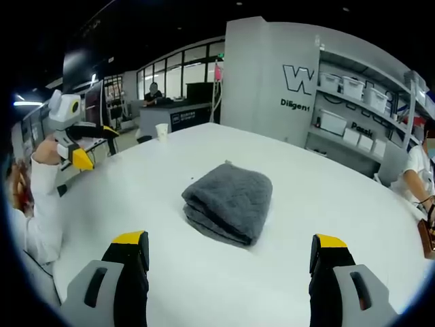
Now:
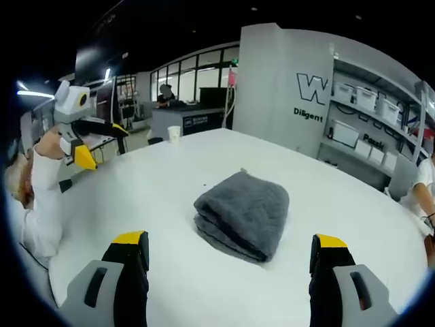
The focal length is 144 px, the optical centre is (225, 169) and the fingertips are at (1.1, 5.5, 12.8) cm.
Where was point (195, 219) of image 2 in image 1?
[184, 209]
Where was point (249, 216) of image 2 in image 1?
[232, 204]
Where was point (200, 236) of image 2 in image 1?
[190, 225]
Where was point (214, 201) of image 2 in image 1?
[200, 192]
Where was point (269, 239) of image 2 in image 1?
[252, 223]
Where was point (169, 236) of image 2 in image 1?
[161, 228]
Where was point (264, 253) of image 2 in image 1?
[249, 237]
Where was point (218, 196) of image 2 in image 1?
[204, 187]
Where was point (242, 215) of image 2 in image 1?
[227, 203]
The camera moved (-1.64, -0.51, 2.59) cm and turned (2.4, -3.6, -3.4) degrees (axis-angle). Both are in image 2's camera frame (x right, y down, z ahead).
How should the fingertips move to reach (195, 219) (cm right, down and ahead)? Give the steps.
In image 1: (184, 209)
Lens distortion: small
Without the rotation = (184, 209) rotated by (-2.4, 3.6, 3.4) degrees = (191, 213)
Parallax in y = 213 - 219 = -6 px, too small to triangulate
Estimated depth ≈ 28.2 cm
Right of the camera ≈ -6.2 cm
Down from the camera ≈ 10.2 cm
From the fingertips = (right, down, depth) - fingertips = (-6.2, 10.2, 28.2) - (1.1, 5.5, 12.8) = (-7.3, 4.7, 15.4) cm
Between the fingers? no
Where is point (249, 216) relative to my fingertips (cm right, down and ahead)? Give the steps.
In image 1: (232, 204)
Lens distortion: small
Without the rotation = (232, 204) rotated by (-2.4, 3.6, 3.4) degrees = (239, 211)
Parallax in x = 239 - 249 = -10 px
Pixels from centre = 239 - 225 = 14 px
Depth = (focal length * move right - pixels from centre * move ahead) / parallax = (144 * (-1.64) - 14 * 2.59) / (-10) = (-236.16 - 36.26) / (-10) = -272.42 / (-10) = 27.2 cm
Right of the camera ≈ 4.7 cm
Down from the camera ≈ 9.3 cm
From the fingertips = (right, down, depth) - fingertips = (4.7, 9.3, 27.2) - (1.1, 5.5, 12.8) = (3.6, 3.8, 14.4) cm
Between the fingers? no
